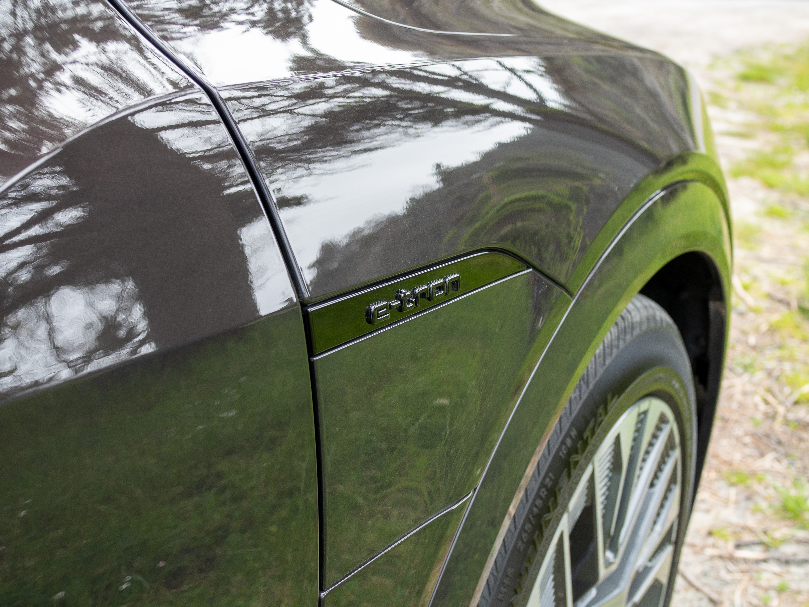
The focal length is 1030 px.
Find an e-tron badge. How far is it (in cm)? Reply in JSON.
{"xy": [412, 298], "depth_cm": 100.0}
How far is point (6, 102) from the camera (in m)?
0.84
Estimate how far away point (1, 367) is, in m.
0.78
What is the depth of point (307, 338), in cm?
91.6
